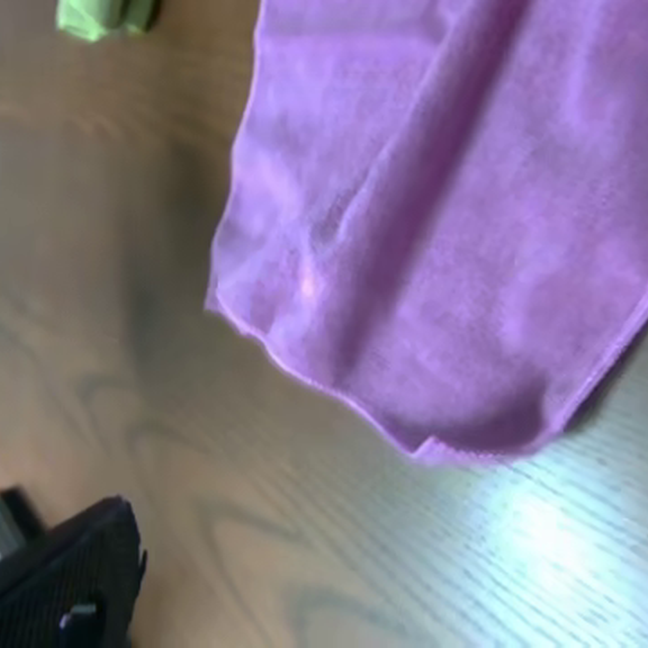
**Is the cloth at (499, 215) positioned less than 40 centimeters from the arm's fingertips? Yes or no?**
yes

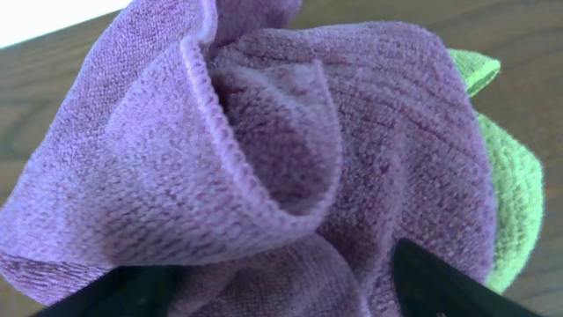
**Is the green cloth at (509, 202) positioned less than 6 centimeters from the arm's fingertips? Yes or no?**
no

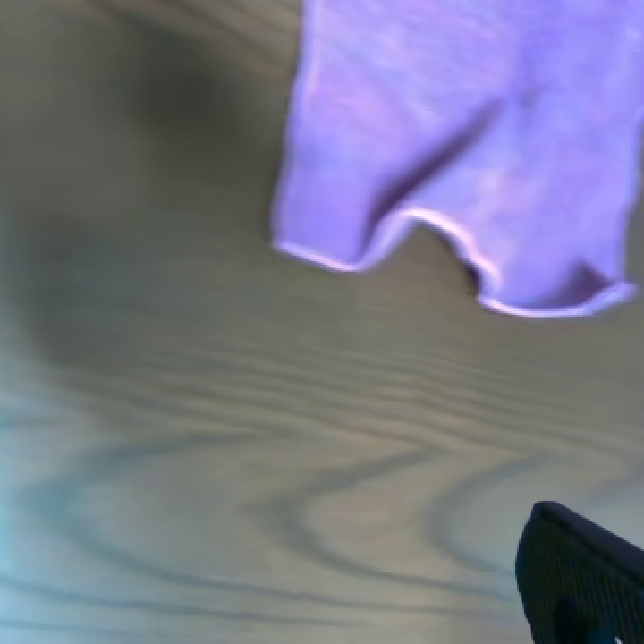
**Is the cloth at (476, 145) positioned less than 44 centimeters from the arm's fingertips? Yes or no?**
yes

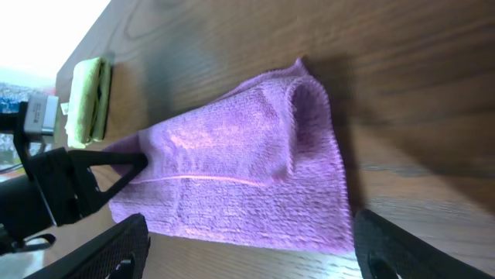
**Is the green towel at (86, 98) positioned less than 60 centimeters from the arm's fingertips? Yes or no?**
yes

